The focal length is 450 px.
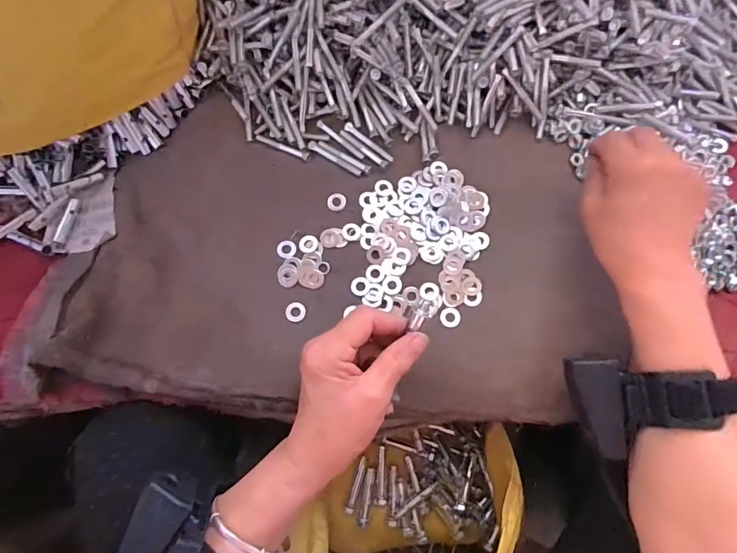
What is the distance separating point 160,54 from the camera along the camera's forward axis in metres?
0.40

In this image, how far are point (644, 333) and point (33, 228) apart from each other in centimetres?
50.8

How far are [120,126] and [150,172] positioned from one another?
0.158ft

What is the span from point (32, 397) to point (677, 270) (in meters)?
0.49

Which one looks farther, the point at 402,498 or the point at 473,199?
the point at 402,498

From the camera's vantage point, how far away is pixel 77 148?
41.1 centimetres

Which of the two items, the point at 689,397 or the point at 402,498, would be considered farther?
the point at 402,498

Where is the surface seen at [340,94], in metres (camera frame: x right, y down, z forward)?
(-0.026, -0.172, 0.421)

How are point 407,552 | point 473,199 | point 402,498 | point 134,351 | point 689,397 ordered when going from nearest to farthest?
1. point 689,397
2. point 134,351
3. point 473,199
4. point 402,498
5. point 407,552

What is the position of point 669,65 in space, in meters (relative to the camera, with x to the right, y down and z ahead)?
(0.273, -0.191, 0.403)

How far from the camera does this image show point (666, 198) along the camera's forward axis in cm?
30.2

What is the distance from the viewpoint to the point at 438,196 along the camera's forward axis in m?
0.40

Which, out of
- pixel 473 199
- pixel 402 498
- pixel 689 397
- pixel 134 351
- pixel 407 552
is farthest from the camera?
pixel 407 552

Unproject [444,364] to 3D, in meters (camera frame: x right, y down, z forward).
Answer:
(0.064, 0.074, 0.373)

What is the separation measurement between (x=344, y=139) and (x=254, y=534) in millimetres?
331

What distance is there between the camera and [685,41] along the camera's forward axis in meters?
0.41

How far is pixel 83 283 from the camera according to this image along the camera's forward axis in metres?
0.38

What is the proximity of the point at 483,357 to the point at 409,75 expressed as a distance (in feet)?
0.88

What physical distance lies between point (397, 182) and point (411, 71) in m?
0.11

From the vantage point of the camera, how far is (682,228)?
0.997ft

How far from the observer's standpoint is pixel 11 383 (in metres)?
0.36

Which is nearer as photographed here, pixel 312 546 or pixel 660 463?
pixel 660 463

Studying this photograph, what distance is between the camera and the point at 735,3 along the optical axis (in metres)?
0.45
